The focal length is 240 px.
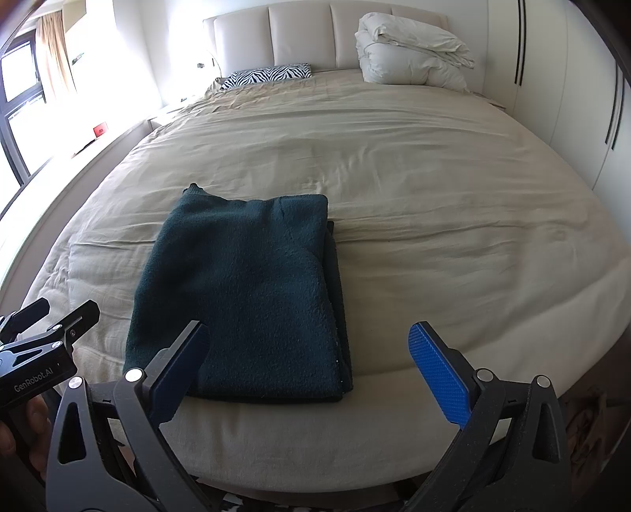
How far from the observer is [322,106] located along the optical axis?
0.768 metres

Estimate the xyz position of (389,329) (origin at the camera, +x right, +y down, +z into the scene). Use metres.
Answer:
(0.087, 0.081, 0.254)

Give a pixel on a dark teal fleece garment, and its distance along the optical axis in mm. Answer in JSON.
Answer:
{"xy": [245, 299], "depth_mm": 260}

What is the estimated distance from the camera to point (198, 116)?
879 millimetres

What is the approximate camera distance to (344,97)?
2.768 ft

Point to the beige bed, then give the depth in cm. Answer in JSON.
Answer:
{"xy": [453, 220], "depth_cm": 35.9}

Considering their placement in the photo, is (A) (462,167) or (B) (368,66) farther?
(B) (368,66)

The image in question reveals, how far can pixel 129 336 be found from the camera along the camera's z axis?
20.9 centimetres

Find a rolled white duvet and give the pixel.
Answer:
[410, 54]

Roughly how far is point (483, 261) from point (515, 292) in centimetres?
7.3

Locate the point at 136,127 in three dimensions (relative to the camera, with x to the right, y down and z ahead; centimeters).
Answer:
(-141.6, -103.8, 138.8)

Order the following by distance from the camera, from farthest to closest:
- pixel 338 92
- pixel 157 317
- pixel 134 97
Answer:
pixel 134 97 → pixel 338 92 → pixel 157 317

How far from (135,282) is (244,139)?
18.79 inches

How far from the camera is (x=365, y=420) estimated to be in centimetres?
19.2

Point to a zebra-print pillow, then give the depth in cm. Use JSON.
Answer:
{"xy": [268, 74], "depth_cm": 127.2}

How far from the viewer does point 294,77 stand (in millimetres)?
1250

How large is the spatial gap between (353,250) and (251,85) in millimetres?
1481

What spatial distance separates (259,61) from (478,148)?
168.5 centimetres

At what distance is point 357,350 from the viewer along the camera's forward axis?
241 mm

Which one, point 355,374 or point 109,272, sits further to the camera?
point 109,272

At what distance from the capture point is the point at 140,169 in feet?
1.936
